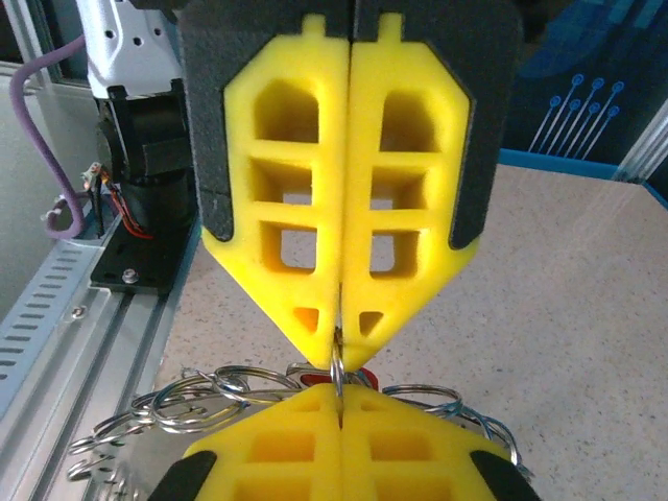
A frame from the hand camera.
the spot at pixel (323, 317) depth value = 81 mm
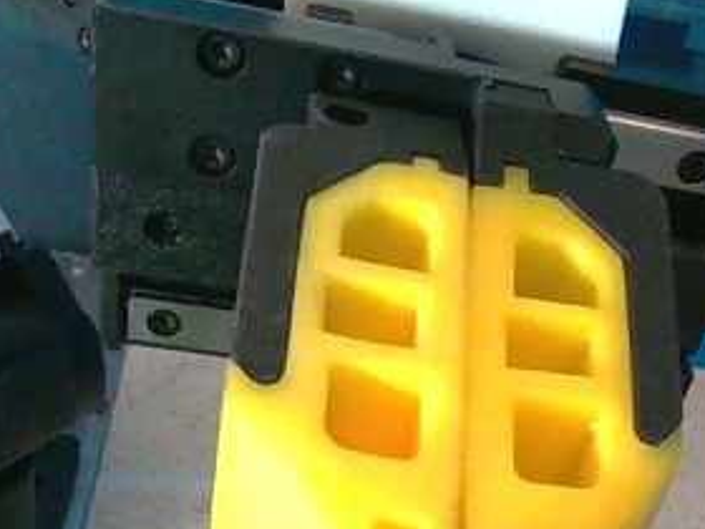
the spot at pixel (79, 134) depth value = 680 mm
